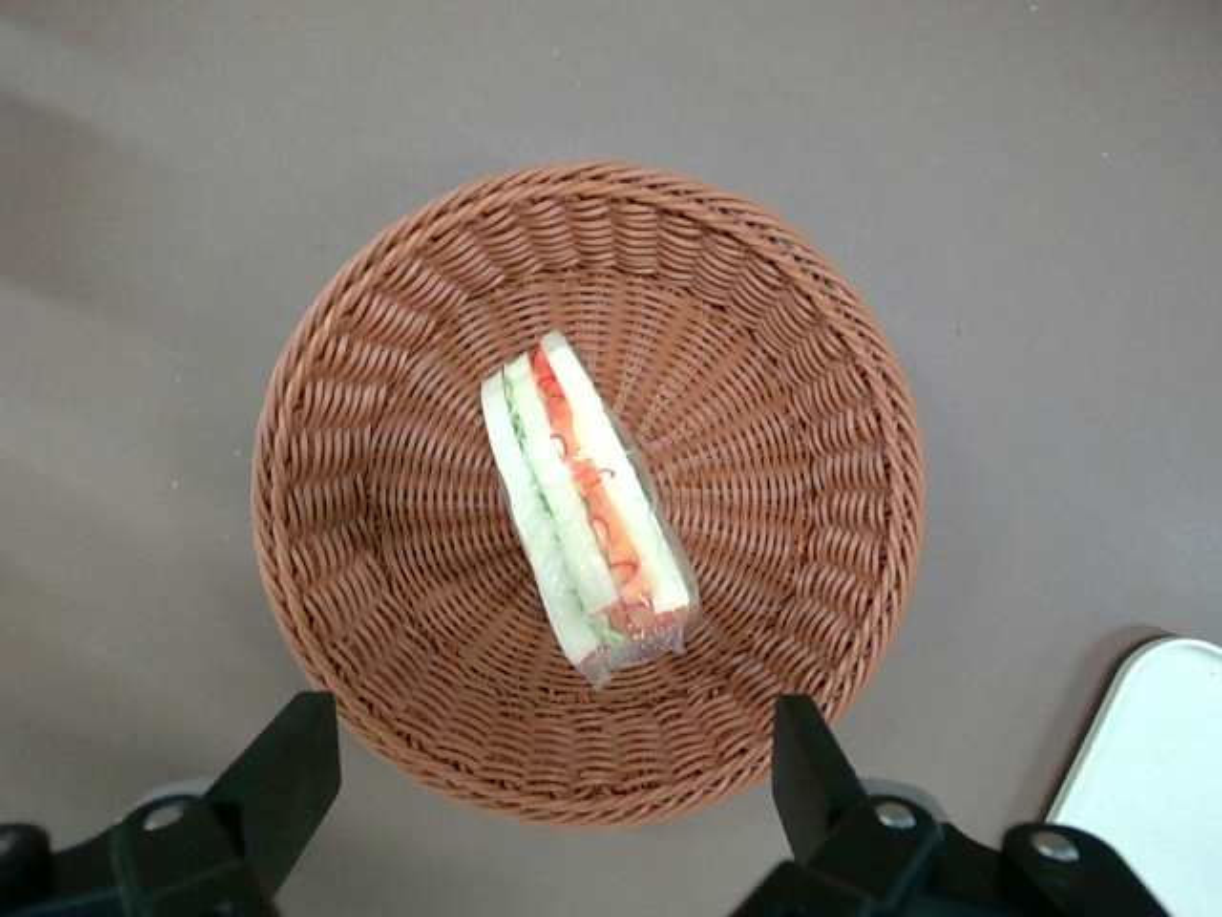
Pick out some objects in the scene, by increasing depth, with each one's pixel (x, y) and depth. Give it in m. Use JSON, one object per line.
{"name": "wrapped sandwich", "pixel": [617, 591], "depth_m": 0.253}
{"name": "brown wicker basket", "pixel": [772, 417], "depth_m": 0.358}
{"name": "white plastic board", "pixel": [1146, 776], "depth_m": 0.396}

